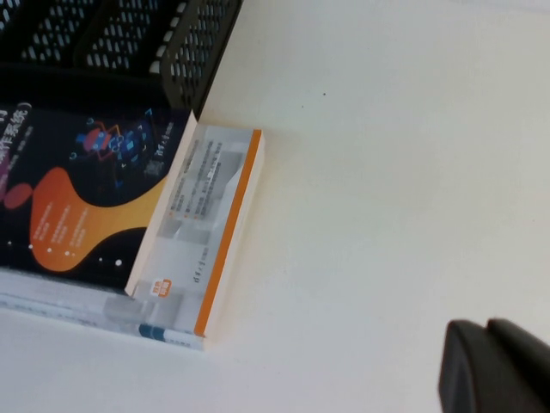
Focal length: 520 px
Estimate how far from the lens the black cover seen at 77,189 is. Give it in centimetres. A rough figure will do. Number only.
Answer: 43
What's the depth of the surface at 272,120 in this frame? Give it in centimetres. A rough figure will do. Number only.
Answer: 53
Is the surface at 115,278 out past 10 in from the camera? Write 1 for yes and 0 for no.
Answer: 1
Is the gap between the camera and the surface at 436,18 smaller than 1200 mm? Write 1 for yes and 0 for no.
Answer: 1
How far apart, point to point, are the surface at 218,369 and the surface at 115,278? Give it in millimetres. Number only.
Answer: 107
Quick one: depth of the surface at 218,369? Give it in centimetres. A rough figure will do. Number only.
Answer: 41
